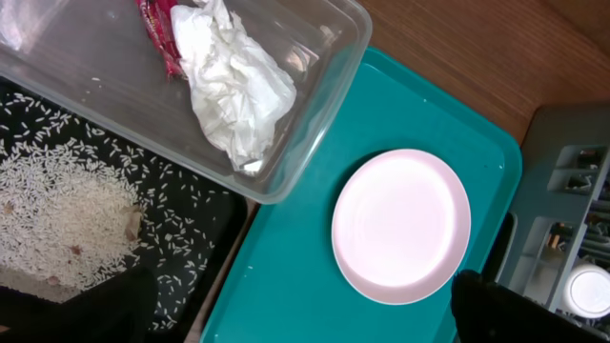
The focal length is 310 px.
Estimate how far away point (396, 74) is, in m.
0.374
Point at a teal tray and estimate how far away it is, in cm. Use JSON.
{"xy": [289, 300], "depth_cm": 35.9}
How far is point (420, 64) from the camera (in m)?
0.392
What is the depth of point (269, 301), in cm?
35.3
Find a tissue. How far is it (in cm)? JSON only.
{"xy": [242, 89], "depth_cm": 30.0}
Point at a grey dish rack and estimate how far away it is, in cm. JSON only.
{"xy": [559, 208], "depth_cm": 36.3}
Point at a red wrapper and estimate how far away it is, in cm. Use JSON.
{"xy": [162, 17], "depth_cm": 27.2}
